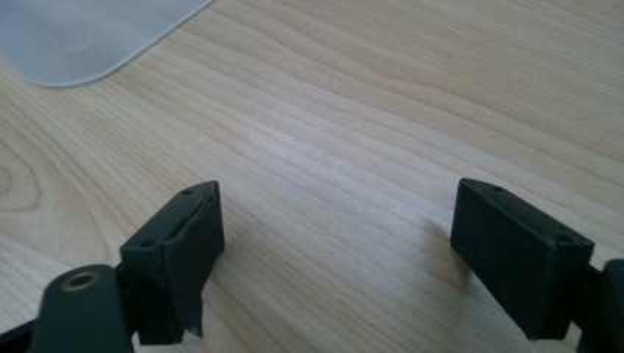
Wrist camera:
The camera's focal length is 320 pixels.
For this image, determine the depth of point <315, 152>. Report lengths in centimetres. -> 12.2 centimetres
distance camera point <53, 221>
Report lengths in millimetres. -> 107 millimetres
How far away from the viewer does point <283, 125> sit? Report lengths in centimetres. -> 12.8 centimetres
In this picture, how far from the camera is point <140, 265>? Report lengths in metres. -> 0.061 metres
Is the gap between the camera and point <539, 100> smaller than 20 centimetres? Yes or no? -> yes
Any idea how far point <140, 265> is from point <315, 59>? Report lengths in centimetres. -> 11.6 centimetres
